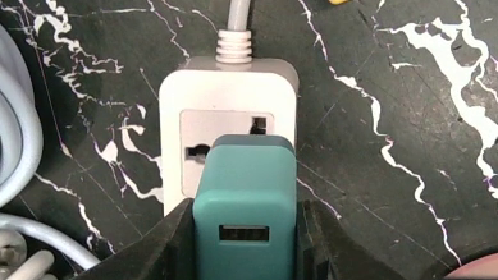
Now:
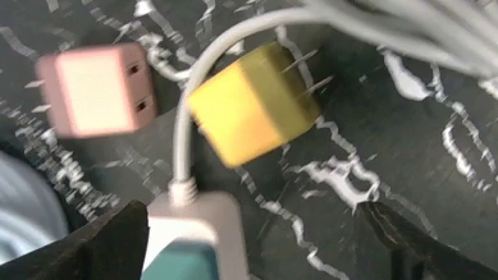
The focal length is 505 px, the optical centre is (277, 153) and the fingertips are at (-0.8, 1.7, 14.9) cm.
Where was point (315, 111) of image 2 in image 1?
out of view
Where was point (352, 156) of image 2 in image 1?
[464, 17]
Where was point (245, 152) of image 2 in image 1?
out of view
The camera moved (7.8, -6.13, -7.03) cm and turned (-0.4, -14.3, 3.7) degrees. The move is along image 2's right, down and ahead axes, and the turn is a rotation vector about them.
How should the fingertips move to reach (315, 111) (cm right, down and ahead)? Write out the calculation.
Same point in image 1: out of view, so can't triangulate
Estimated depth ~ 22.3 cm
Right of the camera = (x - centre x) * depth / focal length = (315 - 277) * 22.3 / 505 = 1.7 cm
Down from the camera = (y - centre y) * depth / focal length = (111 - 153) * 22.3 / 505 = -1.9 cm
Offset = (right, down, depth) - fingertips = (1.7, -1.9, 22.3) - (-0.8, 1.7, 14.9) = (2.5, -3.6, 7.4) cm
Between the fingers? no
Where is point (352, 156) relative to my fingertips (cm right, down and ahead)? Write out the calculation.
Same point in image 1: (464, 17)
Lens distortion: small
With the camera's turn undone = (464, 17) rotated by (0.4, 14.3, -3.7) degrees = (615, -24)
Disparity in x = 615 - 352 = 263 px
Pixels from centre = 615 - 277 = 338 px
Depth = (focal length * move right - pixels from centre * move ahead) / disparity = (505 * 7.8 - 338 * (-7.03)) / 263 = (3939 - (-2376.14)) / 263 = 6315.14 / 263 = 24.0 cm
Right of the camera = (x - centre x) * depth / focal length = (352 - 277) * 24.0 / 505 = 3.6 cm
Down from the camera = (y - centre y) * depth / focal length = (156 - 153) * 24.0 / 505 = 0.1 cm
Offset = (right, down, depth) - fingertips = (3.6, 0.1, 24.0) - (-0.8, 1.7, 14.9) = (4.4, -1.6, 9.1) cm
Between the fingers? no
